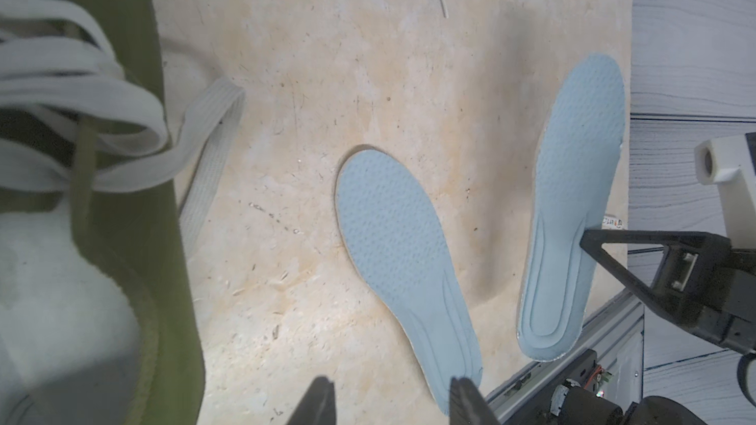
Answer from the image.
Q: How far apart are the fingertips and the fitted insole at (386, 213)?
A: 16.8 cm
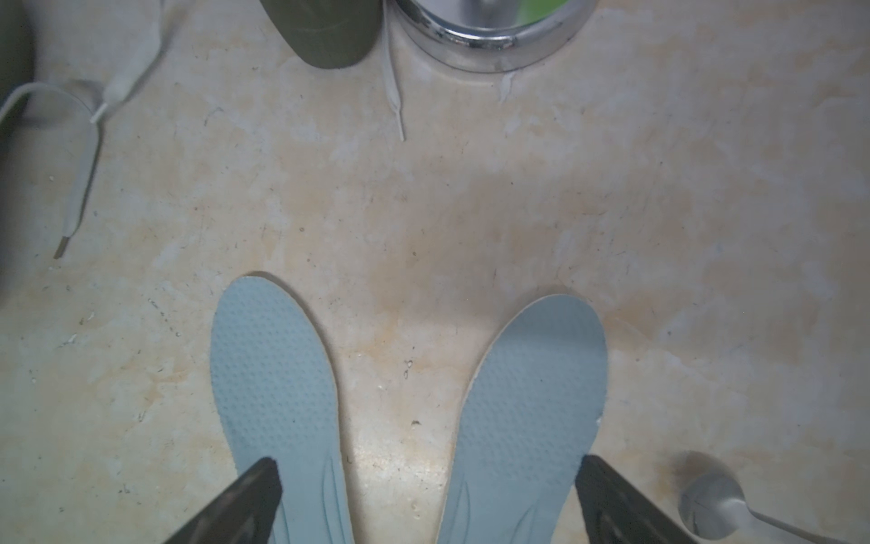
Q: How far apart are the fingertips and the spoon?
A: 19.1 cm
